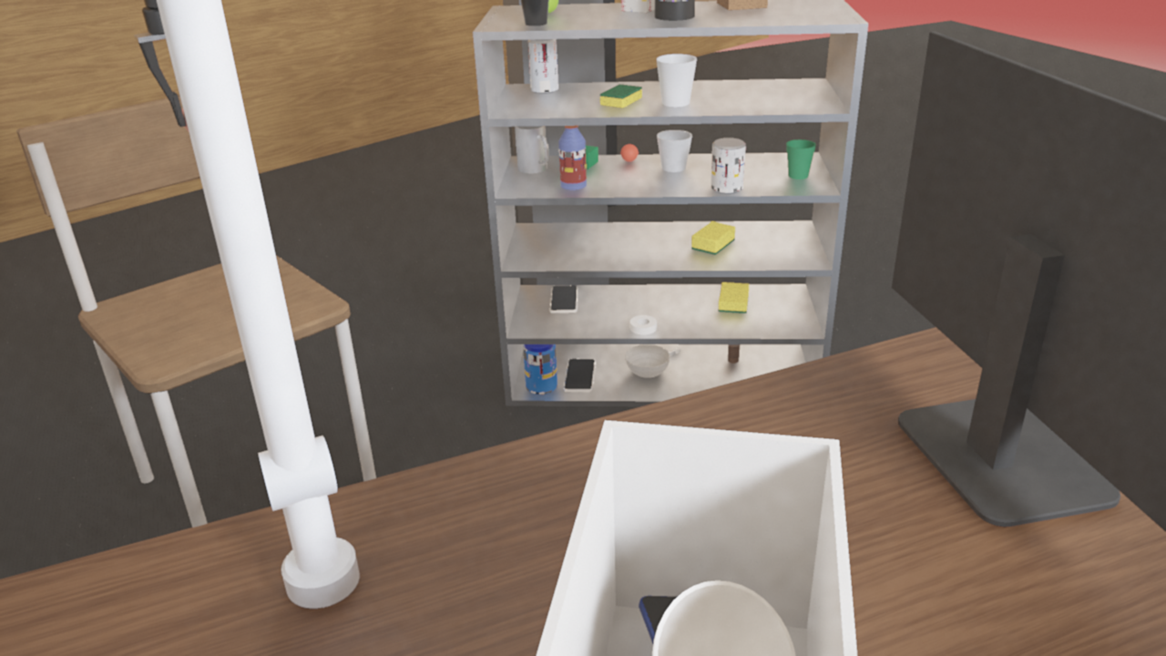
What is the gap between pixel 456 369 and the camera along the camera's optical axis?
8.402 ft

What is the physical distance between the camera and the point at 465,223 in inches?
136.69

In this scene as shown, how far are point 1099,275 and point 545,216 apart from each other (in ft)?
6.307

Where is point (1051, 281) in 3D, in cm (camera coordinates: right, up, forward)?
(48.3, 4.7, 94.7)

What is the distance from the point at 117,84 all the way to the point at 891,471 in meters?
3.450

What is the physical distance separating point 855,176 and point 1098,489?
9.571 ft

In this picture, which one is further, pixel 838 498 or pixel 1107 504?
pixel 1107 504

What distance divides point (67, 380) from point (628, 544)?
89.26 inches

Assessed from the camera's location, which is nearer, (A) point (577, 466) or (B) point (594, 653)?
(B) point (594, 653)

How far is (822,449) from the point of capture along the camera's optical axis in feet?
2.538

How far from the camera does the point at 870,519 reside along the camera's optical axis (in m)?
1.011

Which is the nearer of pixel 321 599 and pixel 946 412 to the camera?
pixel 321 599

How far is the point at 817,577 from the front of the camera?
0.800 metres

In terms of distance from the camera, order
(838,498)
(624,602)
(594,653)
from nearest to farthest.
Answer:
1. (838,498)
2. (594,653)
3. (624,602)

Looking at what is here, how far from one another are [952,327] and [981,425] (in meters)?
0.140

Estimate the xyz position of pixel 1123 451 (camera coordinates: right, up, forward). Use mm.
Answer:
(524, -120, 890)

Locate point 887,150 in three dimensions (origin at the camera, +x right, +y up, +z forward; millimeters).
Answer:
(1340, 779, 4039)

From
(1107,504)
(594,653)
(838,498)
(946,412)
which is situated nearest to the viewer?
(838,498)

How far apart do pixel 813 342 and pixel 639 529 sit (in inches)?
58.83

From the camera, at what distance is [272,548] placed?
1000 millimetres

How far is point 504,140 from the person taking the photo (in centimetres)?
225.3

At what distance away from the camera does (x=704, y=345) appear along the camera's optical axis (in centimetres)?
259.7

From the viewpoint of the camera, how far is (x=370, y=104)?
428.8cm
